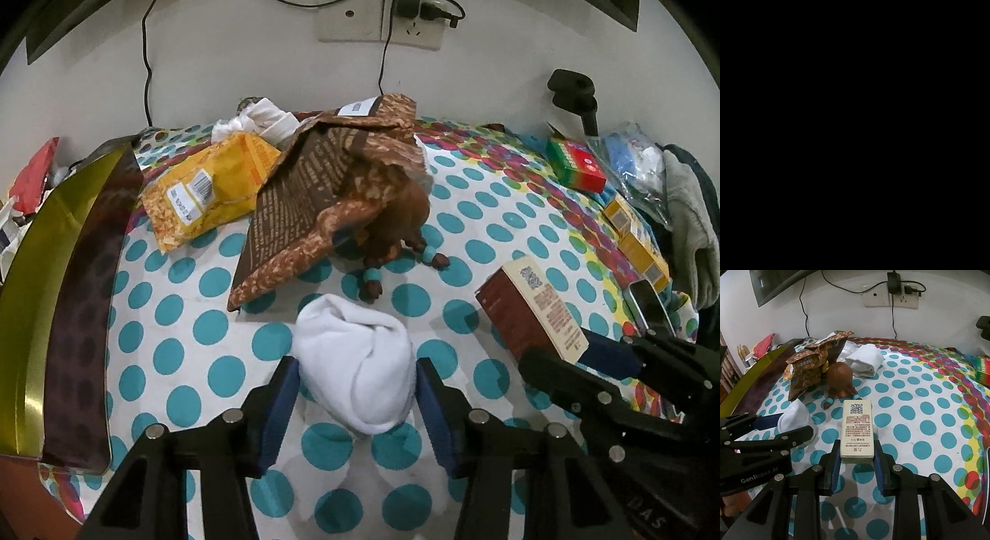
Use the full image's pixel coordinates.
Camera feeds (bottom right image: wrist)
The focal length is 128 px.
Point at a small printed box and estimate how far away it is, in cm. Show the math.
Pixel: (857, 430)
Endpoints: (841, 430), (873, 430)
Span in pixels = 873 - 841 = 32 px
True span ~ 2.8 cm
Distance from the camera = focal length * true span / span in pixels = 128 * 2.8 / 32 = 11.2 cm
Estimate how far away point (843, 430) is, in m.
0.113
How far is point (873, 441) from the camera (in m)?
0.107
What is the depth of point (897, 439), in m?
0.150
